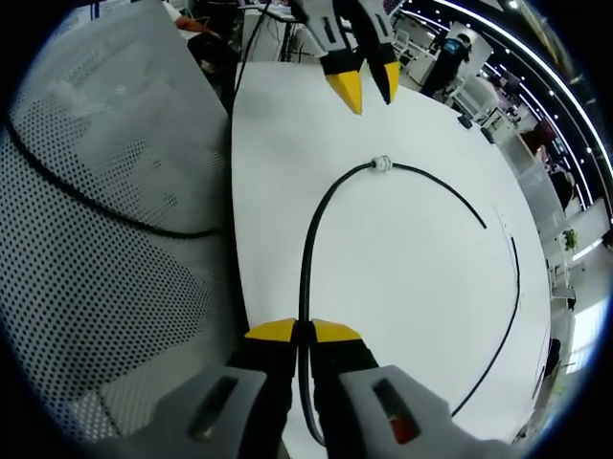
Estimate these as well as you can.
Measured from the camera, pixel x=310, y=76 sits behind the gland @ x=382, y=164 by 9.3 cm.
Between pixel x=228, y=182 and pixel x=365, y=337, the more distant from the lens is pixel x=228, y=182.
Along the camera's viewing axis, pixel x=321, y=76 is 36.1 cm out.
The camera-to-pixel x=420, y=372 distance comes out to 16.5 cm.
